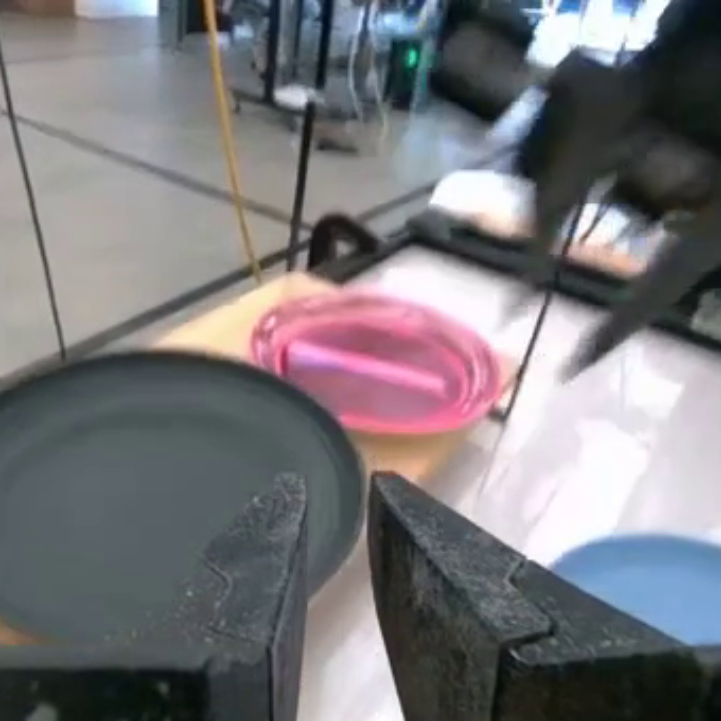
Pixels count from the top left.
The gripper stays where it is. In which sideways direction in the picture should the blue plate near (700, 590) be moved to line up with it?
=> left
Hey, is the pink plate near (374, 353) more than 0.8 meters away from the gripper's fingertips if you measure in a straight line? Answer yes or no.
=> no
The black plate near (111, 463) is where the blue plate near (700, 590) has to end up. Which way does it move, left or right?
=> left
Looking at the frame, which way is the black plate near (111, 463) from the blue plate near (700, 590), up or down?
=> up
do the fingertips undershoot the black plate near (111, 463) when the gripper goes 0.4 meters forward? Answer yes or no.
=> no
